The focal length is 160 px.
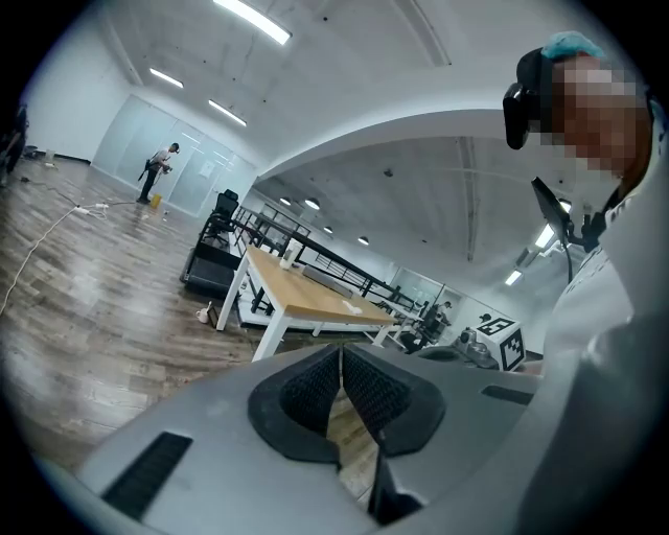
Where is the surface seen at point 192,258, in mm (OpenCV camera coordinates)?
(-1259, -65, 1097)

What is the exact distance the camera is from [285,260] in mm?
950

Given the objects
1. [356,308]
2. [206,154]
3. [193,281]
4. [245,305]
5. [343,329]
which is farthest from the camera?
[206,154]

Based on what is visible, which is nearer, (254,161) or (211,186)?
(211,186)

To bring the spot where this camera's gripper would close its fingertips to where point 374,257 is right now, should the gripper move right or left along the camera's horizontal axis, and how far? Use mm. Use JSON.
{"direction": "right", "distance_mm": 1340}

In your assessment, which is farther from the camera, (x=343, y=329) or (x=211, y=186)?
(x=211, y=186)

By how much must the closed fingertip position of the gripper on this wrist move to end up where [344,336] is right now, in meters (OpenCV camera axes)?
(0.096, 1.016, 2.152)

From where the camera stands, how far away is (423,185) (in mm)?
3100

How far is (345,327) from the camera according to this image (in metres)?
2.433

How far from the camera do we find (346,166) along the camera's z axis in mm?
3972

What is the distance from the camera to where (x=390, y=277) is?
521.7 cm

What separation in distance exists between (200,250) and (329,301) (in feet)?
4.012

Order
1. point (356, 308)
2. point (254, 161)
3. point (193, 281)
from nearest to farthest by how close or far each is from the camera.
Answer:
point (356, 308) → point (193, 281) → point (254, 161)

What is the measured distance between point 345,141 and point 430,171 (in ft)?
7.139

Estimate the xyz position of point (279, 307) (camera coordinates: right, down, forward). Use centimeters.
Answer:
(-21.3, 15.4, 55.3)

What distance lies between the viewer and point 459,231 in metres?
3.722

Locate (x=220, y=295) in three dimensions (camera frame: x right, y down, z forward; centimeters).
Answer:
(-121.1, 30.1, 140.3)

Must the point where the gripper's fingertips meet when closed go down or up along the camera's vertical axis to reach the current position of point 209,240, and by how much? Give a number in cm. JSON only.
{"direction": "up", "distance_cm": 60.6}

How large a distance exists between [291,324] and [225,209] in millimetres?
3046

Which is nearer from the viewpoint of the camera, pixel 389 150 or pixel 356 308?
pixel 356 308

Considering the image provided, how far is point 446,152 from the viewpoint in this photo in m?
1.997

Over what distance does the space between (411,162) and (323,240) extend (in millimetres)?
4324

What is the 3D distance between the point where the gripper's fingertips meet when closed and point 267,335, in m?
0.588

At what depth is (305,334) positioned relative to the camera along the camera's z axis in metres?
1.799

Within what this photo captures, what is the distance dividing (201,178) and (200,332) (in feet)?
16.371

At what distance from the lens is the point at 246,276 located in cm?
181.5

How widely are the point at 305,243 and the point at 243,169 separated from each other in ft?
15.826
